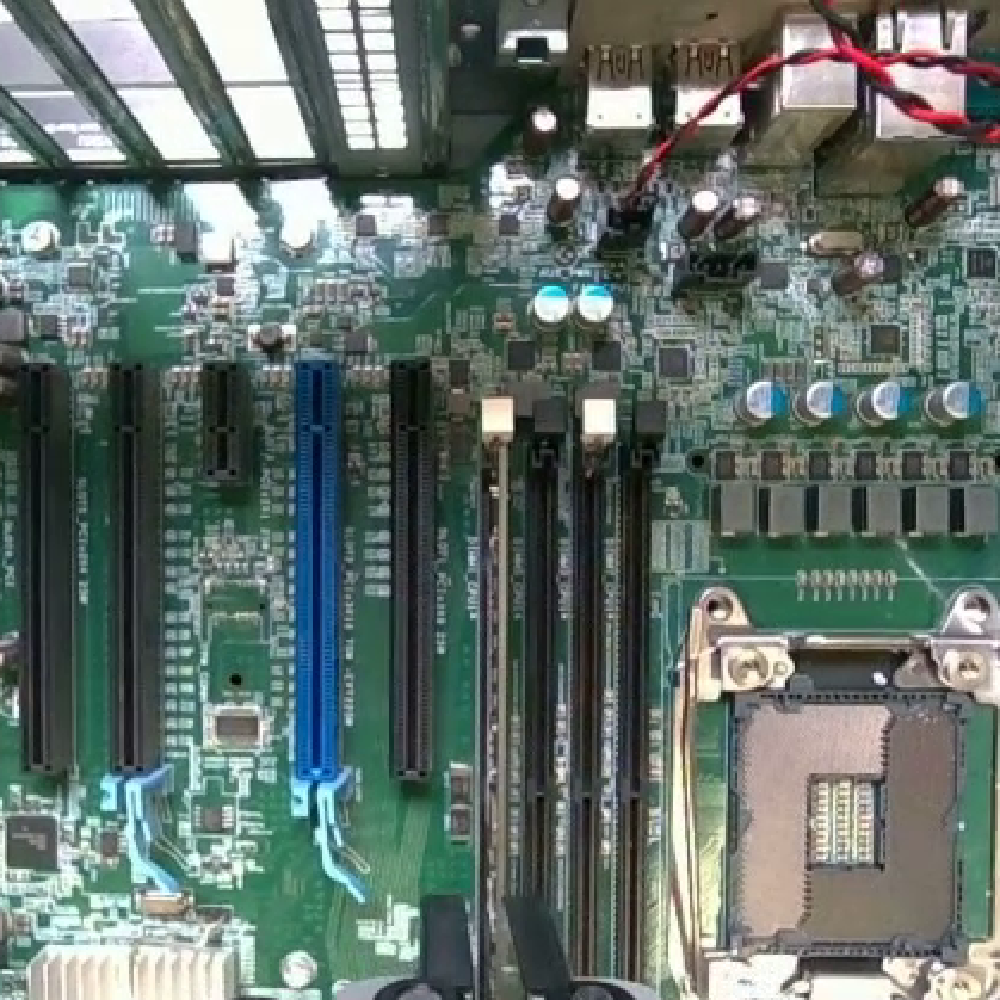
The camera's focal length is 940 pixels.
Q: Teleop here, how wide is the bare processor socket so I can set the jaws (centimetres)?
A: 4.9 cm
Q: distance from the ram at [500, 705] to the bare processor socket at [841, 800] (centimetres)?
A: 7.9 cm
